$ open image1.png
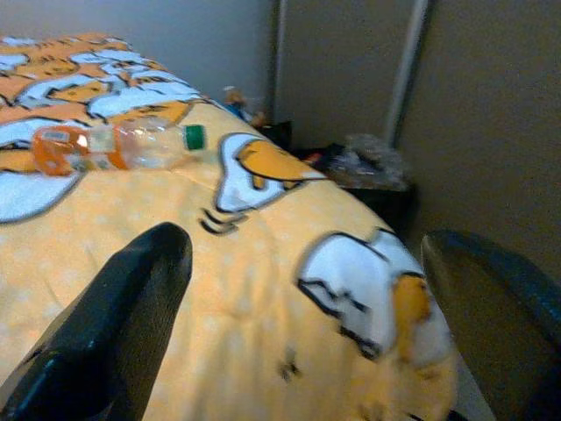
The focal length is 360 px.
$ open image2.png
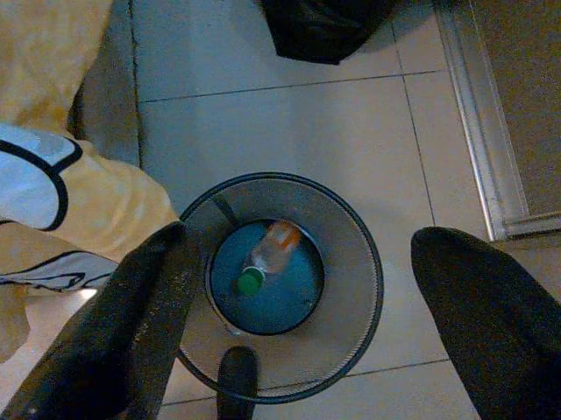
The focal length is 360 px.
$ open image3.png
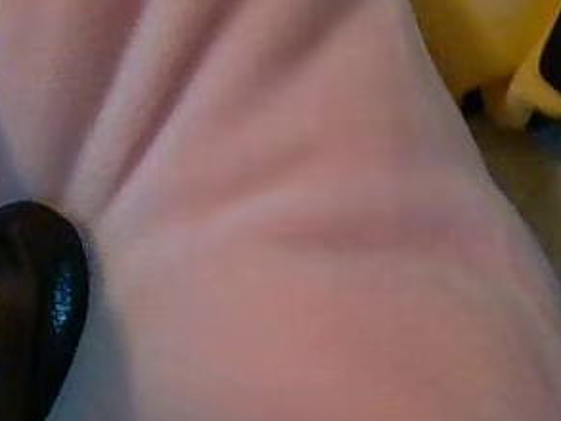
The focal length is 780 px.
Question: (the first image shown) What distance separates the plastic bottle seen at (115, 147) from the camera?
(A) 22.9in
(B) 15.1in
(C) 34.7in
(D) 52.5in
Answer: (B)

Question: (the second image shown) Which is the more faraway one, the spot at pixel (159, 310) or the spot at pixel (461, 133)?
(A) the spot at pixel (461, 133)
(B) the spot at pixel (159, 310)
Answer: (A)

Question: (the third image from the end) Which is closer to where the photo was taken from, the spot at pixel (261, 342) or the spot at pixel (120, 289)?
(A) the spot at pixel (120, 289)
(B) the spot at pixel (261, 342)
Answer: (A)

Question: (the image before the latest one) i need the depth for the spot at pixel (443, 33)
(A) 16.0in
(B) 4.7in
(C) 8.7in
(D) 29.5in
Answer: (D)

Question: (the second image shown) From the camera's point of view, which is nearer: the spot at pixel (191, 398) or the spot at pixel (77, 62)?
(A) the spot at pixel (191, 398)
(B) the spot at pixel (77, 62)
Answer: (B)

